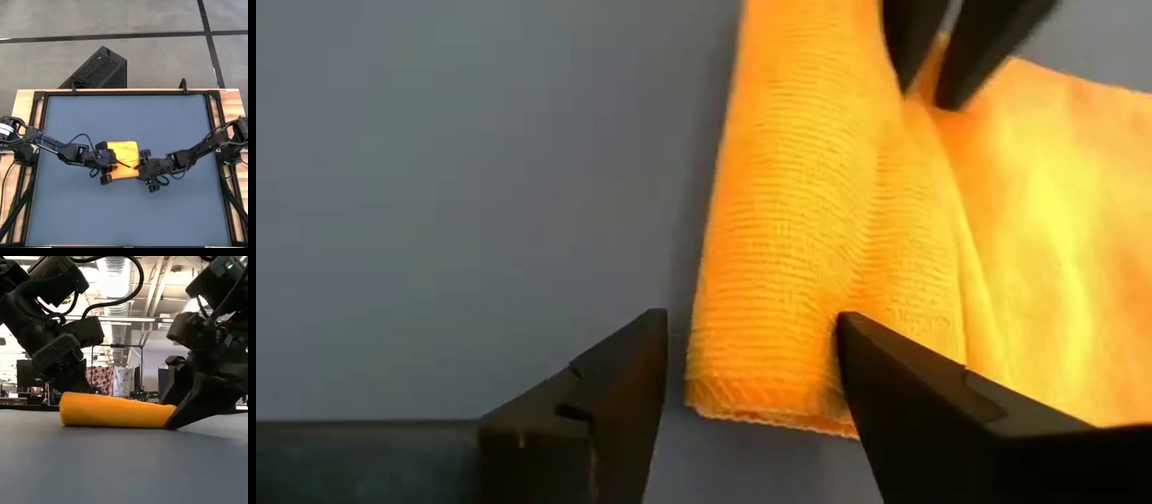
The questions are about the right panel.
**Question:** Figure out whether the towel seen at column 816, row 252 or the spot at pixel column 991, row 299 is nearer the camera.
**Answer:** The towel seen at column 816, row 252 is closest.

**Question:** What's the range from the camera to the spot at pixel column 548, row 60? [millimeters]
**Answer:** It's 149 millimeters away.

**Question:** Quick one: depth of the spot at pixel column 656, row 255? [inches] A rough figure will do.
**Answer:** 5 inches or so.

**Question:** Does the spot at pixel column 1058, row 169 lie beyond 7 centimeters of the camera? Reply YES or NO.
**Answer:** YES

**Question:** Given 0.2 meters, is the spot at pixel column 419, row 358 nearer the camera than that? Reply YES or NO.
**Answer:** YES

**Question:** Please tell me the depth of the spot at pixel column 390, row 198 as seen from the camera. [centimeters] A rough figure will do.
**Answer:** It's 11 centimeters away.

